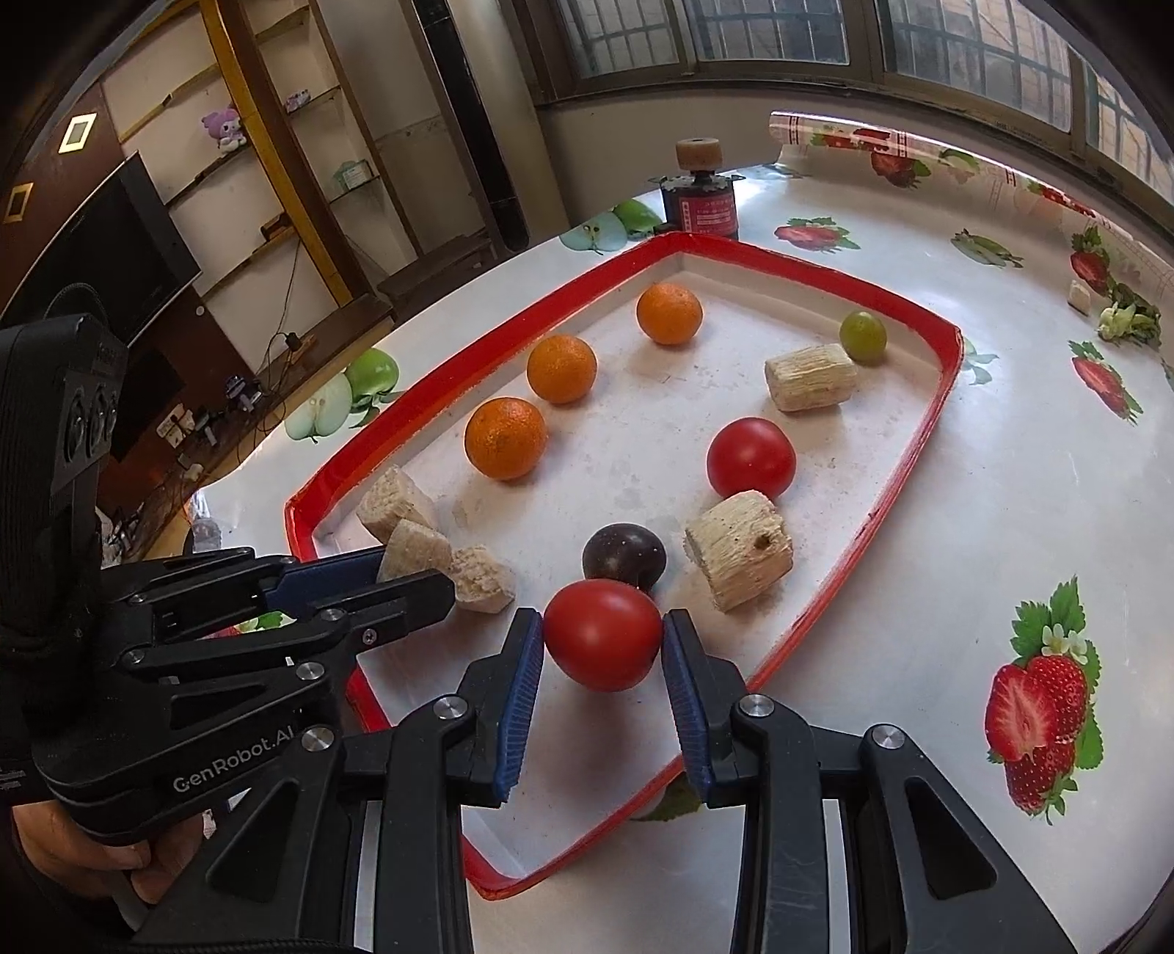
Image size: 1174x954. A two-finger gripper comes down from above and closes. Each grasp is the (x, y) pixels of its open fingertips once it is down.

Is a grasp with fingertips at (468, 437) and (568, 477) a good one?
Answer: Yes

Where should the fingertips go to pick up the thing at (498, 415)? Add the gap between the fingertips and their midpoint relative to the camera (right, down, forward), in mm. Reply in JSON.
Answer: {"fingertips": [[457, 487], [570, 426]], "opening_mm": 58, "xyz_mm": [-38, -22, 198]}

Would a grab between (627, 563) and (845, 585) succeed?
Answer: No

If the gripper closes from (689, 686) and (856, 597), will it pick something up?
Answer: No

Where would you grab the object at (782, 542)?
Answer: [[668, 605], [797, 536]]

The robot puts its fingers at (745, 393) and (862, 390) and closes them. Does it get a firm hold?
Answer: Yes

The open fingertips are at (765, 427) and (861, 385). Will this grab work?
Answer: Yes

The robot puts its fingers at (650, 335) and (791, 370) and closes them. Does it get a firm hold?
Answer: No

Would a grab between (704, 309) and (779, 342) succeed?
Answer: No

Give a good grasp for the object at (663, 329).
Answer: [[615, 316], [740, 343]]

